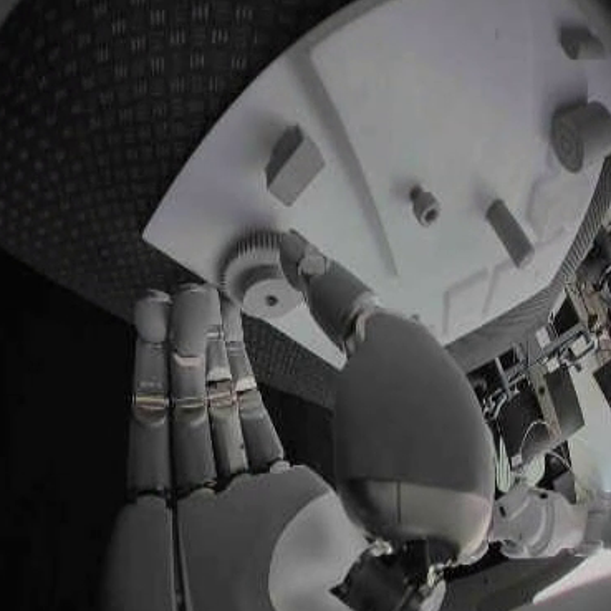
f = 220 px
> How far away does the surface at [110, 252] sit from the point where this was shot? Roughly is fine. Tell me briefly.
11 centimeters, roughly.
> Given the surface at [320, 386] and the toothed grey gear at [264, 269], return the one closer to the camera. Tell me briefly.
The toothed grey gear at [264, 269], by the look of it.
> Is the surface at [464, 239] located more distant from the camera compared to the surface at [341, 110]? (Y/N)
Y
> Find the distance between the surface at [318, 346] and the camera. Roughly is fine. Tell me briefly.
It's 25 centimeters away.
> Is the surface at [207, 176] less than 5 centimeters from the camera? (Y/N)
N
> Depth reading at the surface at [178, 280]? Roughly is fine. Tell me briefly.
It's 15 centimeters away.
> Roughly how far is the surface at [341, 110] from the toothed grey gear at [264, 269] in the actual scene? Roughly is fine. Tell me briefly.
~8 centimeters
